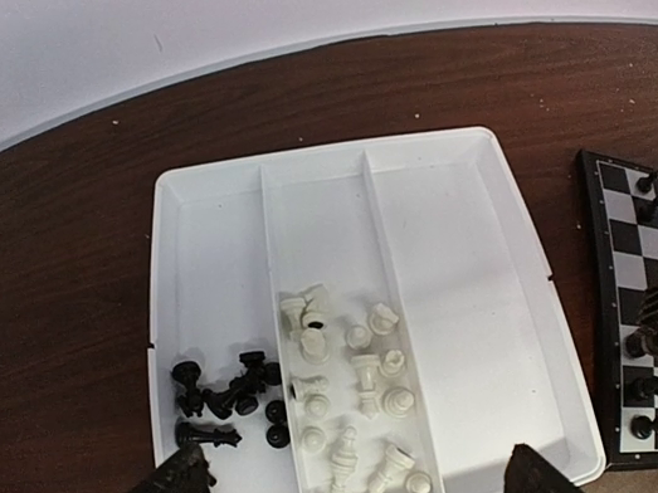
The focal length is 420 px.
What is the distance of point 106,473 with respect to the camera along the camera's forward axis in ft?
0.806

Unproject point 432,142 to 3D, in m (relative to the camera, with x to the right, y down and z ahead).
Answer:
(0.081, -0.083, 0.323)

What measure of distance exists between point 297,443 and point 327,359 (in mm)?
61

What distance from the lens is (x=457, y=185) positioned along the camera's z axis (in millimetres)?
338

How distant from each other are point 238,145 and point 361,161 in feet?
0.391

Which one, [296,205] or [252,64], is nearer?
[296,205]

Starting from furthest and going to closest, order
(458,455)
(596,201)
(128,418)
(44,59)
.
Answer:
(44,59) → (596,201) → (128,418) → (458,455)

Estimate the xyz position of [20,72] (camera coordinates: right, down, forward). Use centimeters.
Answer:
(-34.9, -19.4, 36.3)

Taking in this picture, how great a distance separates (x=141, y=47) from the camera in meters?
0.403

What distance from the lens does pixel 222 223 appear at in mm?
330

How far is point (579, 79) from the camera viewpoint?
1.342ft

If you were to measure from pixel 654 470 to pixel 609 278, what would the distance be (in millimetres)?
159

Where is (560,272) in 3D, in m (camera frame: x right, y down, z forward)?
(0.184, 0.020, 0.301)

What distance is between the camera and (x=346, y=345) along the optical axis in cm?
28.0

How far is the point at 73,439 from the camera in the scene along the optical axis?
256mm

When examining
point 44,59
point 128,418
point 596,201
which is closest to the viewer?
point 128,418

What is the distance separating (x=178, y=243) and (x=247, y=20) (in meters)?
0.264

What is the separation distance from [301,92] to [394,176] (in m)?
0.138

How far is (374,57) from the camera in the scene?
424 millimetres

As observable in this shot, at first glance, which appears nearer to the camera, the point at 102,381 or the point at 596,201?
the point at 102,381

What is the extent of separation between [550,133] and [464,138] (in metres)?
0.121

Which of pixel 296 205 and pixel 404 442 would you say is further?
pixel 296 205

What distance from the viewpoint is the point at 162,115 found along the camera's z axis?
39.8 centimetres
